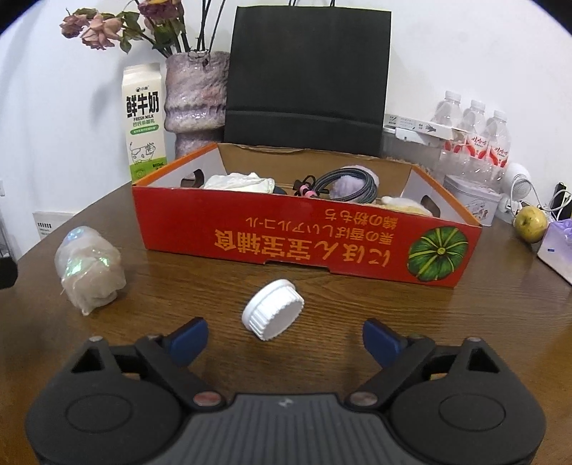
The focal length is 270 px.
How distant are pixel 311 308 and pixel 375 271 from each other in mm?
72

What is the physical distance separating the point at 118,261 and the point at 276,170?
11.65 inches

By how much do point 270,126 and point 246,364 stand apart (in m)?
0.36

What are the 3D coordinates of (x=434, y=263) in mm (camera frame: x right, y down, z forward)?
(134, 5, 214)

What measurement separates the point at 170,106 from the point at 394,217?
405 millimetres

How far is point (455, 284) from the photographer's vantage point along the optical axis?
0.22 metres

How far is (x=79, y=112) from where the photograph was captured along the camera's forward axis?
1.635 feet

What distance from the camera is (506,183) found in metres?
0.40

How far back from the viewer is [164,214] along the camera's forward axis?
8.79 inches

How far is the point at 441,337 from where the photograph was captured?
176 mm

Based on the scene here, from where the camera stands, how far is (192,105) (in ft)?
1.20

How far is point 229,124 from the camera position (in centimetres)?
39.2

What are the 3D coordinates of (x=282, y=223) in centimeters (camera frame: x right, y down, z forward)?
(-0.3, -2.8, 21.3)

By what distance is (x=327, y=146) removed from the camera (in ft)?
1.27

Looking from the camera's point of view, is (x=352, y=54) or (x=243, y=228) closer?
(x=243, y=228)

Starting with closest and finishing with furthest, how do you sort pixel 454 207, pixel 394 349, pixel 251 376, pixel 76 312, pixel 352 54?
pixel 394 349 → pixel 251 376 → pixel 76 312 → pixel 454 207 → pixel 352 54

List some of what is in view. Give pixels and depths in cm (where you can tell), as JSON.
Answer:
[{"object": "wooden table", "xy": [357, 307], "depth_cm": 20.4}, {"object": "red cardboard box", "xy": [308, 238], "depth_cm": 21.8}, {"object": "coiled cable", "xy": [345, 184]}, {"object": "white ribbed cap", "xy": [272, 308], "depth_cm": 15.2}]

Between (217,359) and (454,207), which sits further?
(454,207)
